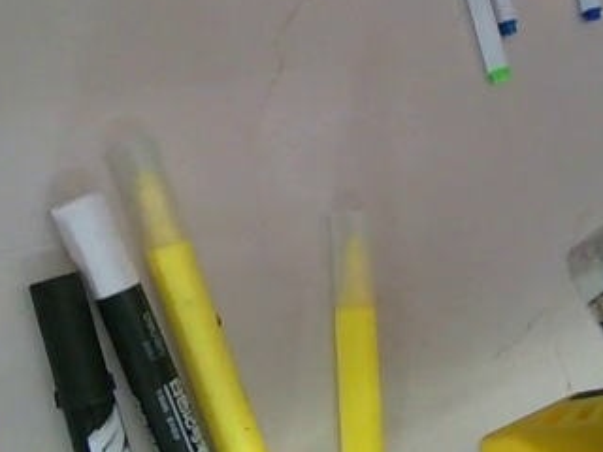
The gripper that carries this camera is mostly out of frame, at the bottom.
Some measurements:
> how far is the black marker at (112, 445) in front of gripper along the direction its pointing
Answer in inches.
Looks like 3.5 inches.
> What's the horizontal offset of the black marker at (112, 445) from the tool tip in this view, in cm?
It comes to 7.1 centimetres left.
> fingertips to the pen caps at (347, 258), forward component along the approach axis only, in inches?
Estimated 6.6 inches.
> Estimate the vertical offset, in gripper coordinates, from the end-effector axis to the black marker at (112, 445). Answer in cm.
You'd move 9.3 centimetres down.
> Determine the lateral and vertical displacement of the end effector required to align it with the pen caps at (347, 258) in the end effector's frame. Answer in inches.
You'd move 0.1 inches left and 3.1 inches down.
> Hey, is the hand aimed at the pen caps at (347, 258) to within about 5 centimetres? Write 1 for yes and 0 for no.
0
